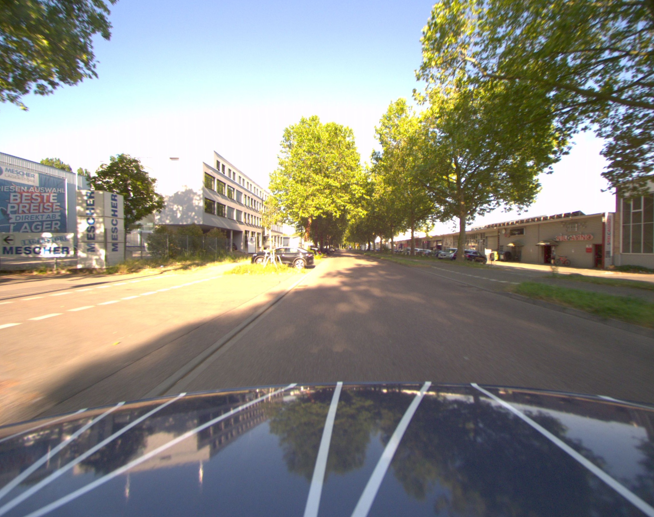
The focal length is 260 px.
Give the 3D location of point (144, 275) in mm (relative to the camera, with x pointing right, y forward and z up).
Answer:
(-9872, 14774, -928)

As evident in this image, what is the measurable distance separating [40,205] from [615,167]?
188 feet

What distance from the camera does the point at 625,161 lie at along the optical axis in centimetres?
1124

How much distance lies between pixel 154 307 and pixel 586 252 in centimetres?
3590

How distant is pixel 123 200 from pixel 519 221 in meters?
43.1

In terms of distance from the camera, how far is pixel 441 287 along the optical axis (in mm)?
8560

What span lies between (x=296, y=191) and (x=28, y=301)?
21056mm

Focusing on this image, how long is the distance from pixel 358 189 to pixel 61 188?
1707 inches

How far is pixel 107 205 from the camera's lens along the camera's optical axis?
1507cm

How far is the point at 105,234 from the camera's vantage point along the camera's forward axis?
14.9 metres

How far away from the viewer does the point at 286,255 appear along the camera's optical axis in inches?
742

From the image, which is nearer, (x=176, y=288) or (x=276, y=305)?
(x=276, y=305)

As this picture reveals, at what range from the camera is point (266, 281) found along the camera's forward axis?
529 inches

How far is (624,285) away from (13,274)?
25.5 m

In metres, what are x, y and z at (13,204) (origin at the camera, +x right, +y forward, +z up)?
(-38.21, 33.91, 6.60)

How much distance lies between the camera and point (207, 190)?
3490 centimetres

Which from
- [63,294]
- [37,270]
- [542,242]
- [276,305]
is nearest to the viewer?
[276,305]

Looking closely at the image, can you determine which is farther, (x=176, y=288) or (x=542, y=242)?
(x=542, y=242)

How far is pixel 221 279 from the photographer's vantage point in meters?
13.6

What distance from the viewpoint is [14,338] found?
5.04m

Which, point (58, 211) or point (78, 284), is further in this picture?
point (58, 211)

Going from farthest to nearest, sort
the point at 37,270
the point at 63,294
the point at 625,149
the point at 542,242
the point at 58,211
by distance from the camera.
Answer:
the point at 58,211, the point at 542,242, the point at 37,270, the point at 625,149, the point at 63,294

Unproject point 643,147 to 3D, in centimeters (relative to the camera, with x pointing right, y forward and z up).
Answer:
(1448, 1102, 505)
